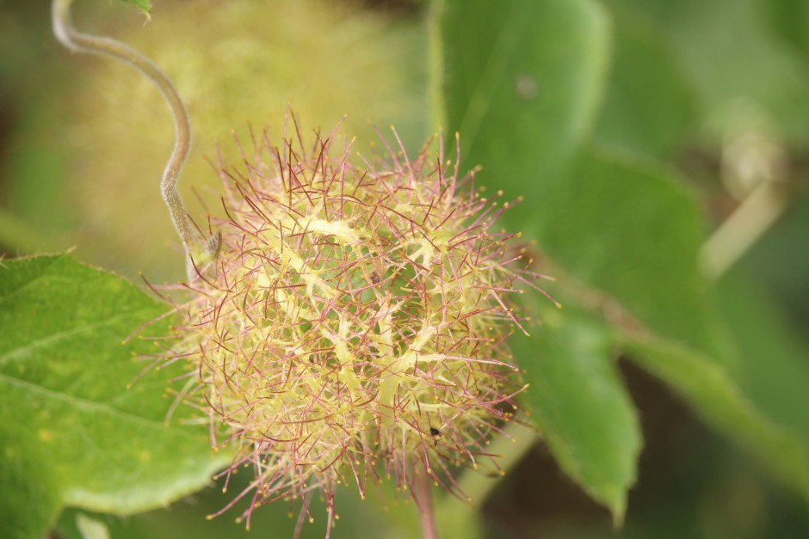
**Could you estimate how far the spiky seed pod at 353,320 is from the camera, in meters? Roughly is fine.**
0.12 m.

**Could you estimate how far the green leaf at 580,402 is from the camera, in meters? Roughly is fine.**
0.15 m.

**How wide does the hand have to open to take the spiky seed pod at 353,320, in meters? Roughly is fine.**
0.03 m.

